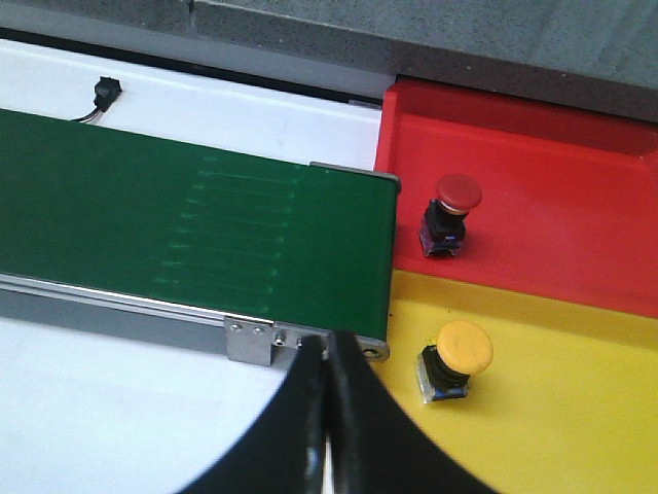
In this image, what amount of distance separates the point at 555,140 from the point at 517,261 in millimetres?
184

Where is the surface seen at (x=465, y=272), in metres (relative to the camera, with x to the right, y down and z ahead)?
(0.116, 0.031, 0.423)

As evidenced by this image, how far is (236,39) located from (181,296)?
1.020 feet

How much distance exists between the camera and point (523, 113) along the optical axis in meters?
0.553

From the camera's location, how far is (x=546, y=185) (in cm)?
53.5

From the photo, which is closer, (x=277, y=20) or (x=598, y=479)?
(x=598, y=479)

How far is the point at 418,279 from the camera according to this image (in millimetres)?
424

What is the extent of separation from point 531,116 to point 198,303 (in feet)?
1.360

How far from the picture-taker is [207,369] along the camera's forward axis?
386mm

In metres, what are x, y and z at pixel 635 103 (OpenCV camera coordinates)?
(0.315, -0.133, 0.518)

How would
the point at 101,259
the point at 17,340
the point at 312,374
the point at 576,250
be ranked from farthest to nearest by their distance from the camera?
the point at 576,250, the point at 17,340, the point at 101,259, the point at 312,374

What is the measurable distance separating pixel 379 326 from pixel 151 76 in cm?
40.4

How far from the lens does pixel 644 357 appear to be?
426 millimetres

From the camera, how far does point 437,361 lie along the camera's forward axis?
35.9 cm

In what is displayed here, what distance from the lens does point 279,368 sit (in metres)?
0.393

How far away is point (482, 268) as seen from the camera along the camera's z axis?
1.517ft

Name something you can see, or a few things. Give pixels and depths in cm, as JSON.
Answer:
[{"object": "small black sensor", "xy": [104, 92], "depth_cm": 54.1}, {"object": "yellow tray", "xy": [555, 444], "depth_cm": 37.7}, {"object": "yellow button", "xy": [463, 349], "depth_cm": 33.5}, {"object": "red tray", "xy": [545, 154], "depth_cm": 56.3}, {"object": "red button", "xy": [458, 195], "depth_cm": 41.0}]

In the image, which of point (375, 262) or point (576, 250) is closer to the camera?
point (375, 262)
